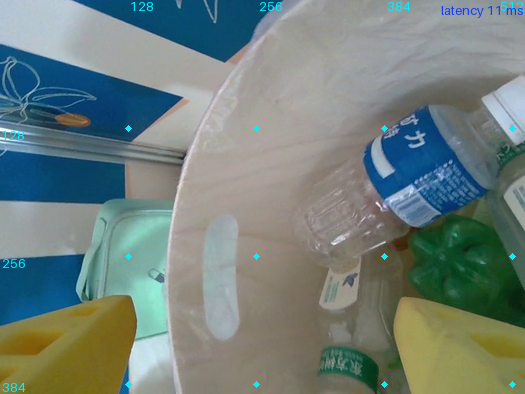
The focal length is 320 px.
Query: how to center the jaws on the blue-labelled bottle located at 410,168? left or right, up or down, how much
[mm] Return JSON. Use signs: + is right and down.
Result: {"right_mm": 80, "down_mm": -7}
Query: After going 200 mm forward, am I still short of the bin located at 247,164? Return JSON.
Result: {"estimate": false}
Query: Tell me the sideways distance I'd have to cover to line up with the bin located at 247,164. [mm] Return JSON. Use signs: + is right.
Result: {"right_mm": -12}
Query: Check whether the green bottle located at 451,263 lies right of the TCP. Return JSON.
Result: {"estimate": true}
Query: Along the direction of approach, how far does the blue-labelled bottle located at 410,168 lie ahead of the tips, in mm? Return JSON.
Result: {"estimate_mm": 97}
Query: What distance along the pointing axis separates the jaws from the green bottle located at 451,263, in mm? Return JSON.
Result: {"estimate_mm": 92}
